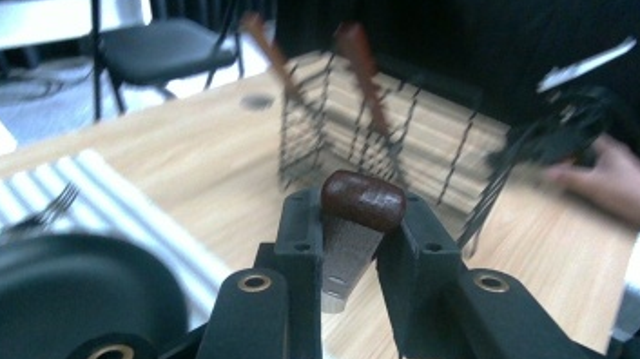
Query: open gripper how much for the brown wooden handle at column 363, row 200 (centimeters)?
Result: about 1 cm
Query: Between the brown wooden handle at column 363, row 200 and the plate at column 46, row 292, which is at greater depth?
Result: the plate
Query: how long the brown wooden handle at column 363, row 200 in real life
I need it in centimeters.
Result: about 2 cm
